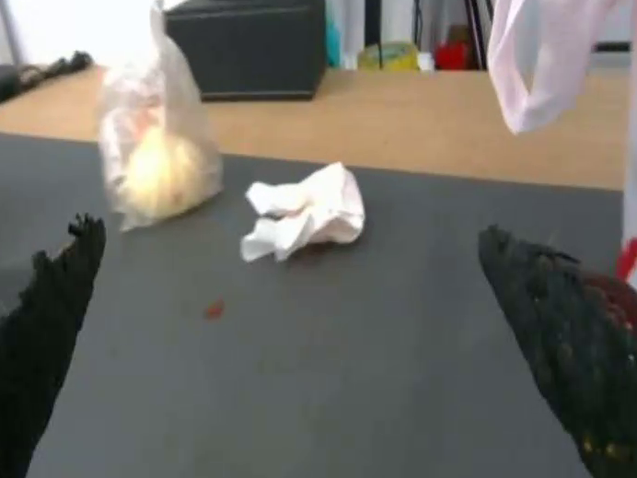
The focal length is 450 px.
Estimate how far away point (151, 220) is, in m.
0.38
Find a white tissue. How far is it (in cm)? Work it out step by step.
Location: (315, 210)
Endpoints: (255, 224), (361, 199)
Apparent size = √((361 - 255)² + (224 - 199)²) = 109 px
Real size ≈ 8.5 cm
Depth = focal length · real size / apparent size = 450 · 8.5 / 109 = 35.1 cm
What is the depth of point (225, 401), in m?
0.25
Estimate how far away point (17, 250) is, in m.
0.38
